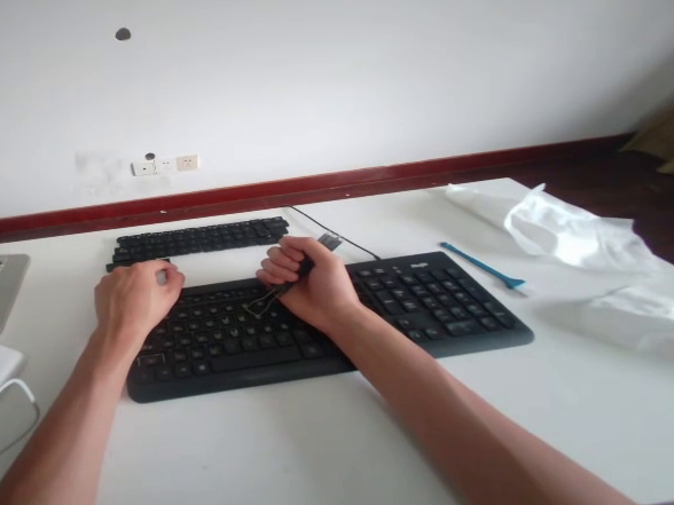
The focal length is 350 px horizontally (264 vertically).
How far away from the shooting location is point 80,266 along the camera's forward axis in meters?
0.43

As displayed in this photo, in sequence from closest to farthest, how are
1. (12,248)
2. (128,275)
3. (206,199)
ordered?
1. (128,275)
2. (12,248)
3. (206,199)

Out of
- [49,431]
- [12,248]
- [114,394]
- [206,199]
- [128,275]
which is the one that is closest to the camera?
[49,431]

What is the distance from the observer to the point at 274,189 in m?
1.54

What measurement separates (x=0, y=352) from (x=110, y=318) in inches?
5.46

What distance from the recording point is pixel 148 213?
1.42m

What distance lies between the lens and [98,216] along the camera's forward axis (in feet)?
4.39

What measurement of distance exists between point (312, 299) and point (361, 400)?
0.12 metres

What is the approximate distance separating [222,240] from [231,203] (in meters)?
1.05

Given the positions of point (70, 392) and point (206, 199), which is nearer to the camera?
point (70, 392)

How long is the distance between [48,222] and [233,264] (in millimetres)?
1284

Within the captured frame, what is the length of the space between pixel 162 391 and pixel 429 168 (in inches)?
65.61

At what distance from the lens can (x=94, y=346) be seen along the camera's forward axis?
0.32m

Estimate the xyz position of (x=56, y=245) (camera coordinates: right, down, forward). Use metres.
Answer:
(-0.400, 0.002, 0.441)

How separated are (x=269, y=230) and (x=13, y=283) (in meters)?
0.39

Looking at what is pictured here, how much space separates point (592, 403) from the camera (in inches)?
18.89

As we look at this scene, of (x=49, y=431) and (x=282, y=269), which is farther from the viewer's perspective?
(x=282, y=269)

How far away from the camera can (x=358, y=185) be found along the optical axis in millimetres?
1699

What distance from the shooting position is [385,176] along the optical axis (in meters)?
1.74

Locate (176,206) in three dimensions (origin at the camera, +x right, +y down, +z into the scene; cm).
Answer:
(-63.9, -24.2, 144.8)

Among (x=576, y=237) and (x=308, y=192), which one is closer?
(x=576, y=237)

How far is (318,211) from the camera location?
62.0cm

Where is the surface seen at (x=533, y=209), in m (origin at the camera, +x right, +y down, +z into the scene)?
(0.252, -0.088, 0.675)
